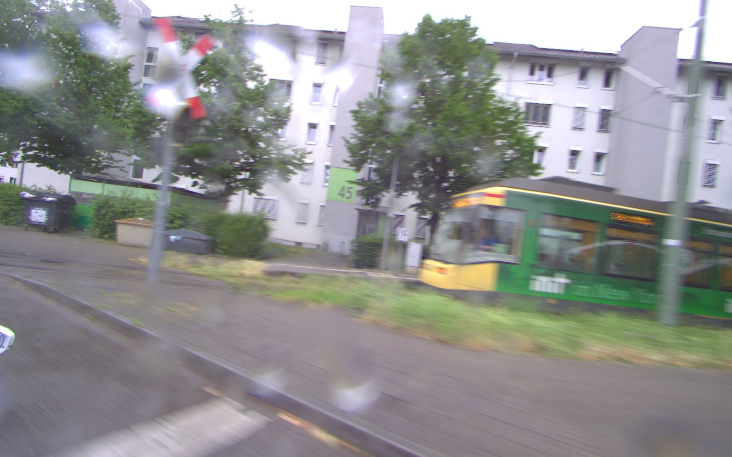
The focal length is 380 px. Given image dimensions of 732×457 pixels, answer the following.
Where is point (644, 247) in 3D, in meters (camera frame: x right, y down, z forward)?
(6.95, 0.22, 9.43)

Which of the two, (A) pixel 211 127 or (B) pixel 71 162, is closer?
(A) pixel 211 127

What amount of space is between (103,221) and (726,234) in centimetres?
1947

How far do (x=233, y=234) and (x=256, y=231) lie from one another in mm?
873

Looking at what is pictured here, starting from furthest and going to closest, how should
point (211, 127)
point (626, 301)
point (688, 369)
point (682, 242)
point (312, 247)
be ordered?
point (312, 247) > point (211, 127) > point (626, 301) > point (682, 242) > point (688, 369)

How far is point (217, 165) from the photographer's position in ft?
49.3

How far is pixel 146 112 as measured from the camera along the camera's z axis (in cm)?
1470

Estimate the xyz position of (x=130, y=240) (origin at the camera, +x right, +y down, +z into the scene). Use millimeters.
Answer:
(-8099, 58, 12854)

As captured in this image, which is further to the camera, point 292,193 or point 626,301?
point 292,193

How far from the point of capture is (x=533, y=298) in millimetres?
8828

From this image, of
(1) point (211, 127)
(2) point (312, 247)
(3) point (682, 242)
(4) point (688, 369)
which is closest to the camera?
(4) point (688, 369)

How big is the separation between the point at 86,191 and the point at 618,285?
1983cm

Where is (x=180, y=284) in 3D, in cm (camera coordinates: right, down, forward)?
(-397, 93, 797)

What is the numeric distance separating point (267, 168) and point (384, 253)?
6.66m

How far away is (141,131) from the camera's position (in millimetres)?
14564

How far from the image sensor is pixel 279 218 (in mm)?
25849

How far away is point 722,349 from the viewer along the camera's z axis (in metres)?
6.63

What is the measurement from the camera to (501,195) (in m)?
8.82

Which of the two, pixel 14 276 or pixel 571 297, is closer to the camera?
pixel 14 276

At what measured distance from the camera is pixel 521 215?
892cm

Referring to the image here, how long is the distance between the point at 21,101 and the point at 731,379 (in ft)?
73.4

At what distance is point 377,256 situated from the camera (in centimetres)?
1498

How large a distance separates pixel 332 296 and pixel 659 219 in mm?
8505
